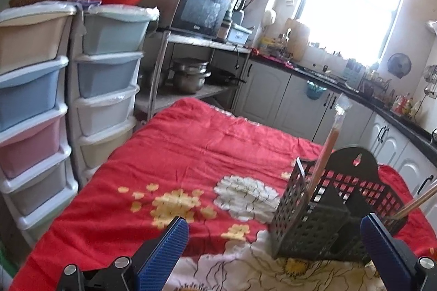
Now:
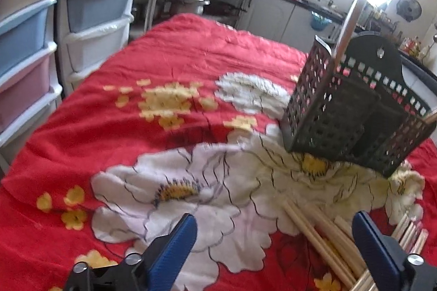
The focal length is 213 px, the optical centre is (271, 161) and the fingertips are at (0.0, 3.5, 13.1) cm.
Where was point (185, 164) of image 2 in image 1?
[193, 272]
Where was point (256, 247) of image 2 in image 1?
out of view
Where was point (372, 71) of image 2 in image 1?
[350, 178]
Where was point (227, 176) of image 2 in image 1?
[225, 280]
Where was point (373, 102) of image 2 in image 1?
[344, 217]
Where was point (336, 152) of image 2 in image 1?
[316, 253]
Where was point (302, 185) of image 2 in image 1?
[284, 284]
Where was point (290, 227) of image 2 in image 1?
out of view
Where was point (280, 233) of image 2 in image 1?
out of view
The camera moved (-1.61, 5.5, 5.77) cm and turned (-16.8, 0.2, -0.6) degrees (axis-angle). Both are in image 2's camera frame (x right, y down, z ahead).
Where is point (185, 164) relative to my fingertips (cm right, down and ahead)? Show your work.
In image 1: (193, 272)
Lens distortion: too large to triangulate
Estimated depth ≈ 16.8 cm
Right of the camera ≈ -7.2 cm
Down from the camera ≈ 0.2 cm
From the fingertips = (right, down, depth) - fingertips = (-7.2, 0.2, 16.8) - (0.0, 3.5, 13.1) = (-7.2, -3.3, 3.7) cm
Between the fingers? no
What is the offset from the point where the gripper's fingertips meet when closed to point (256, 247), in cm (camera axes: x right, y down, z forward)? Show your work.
In image 1: out of view, so can't triangulate
Estimated depth ≈ 14.8 cm
Right of the camera ≈ -1.1 cm
Down from the camera ≈ 6.4 cm
From the fingertips = (right, down, depth) - fingertips = (-1.1, 6.4, 14.8) - (0.0, 3.5, 13.1) = (-1.1, 2.9, 1.7) cm
Between the fingers? no
